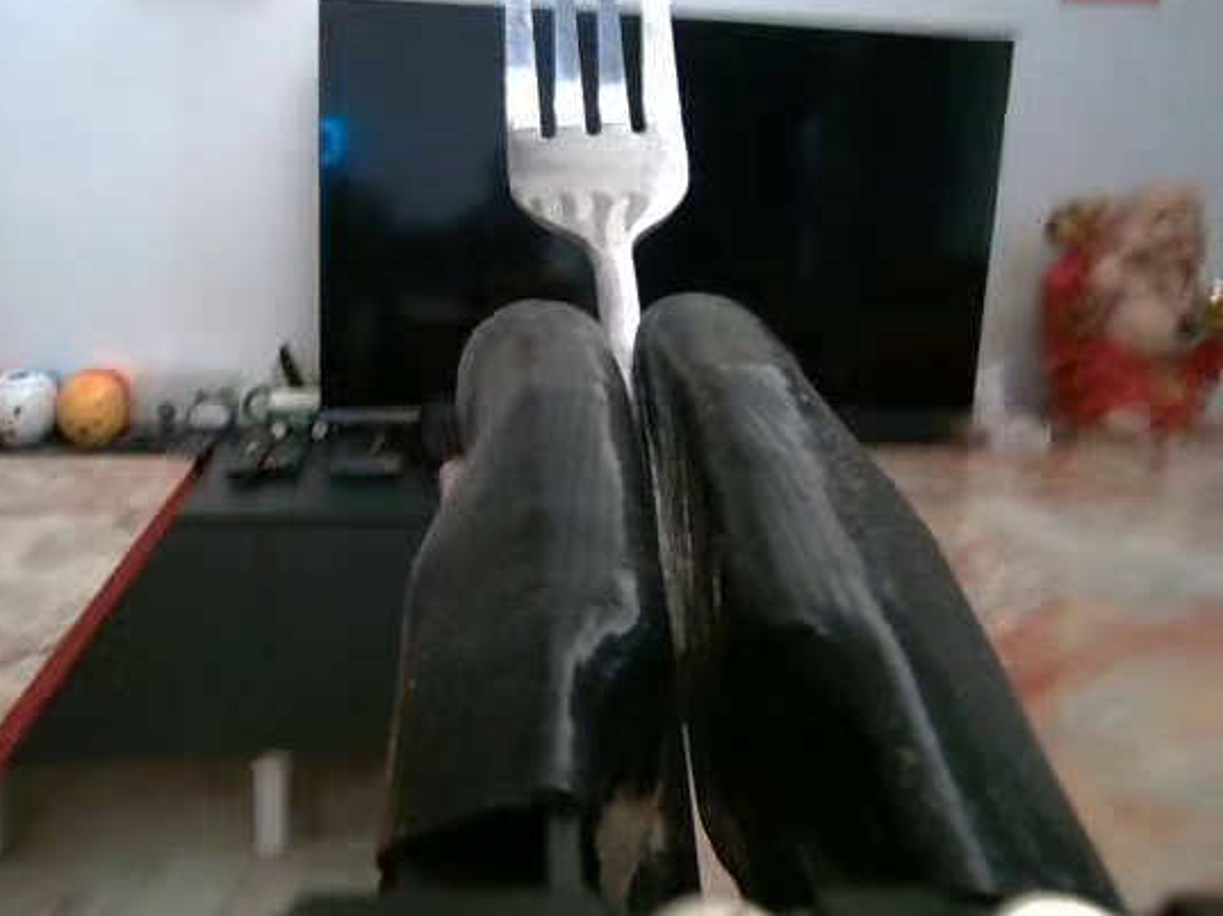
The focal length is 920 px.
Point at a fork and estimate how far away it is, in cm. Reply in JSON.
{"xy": [602, 187], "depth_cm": 11.9}
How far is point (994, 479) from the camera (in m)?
0.850
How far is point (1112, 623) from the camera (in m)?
0.544
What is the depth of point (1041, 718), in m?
0.440
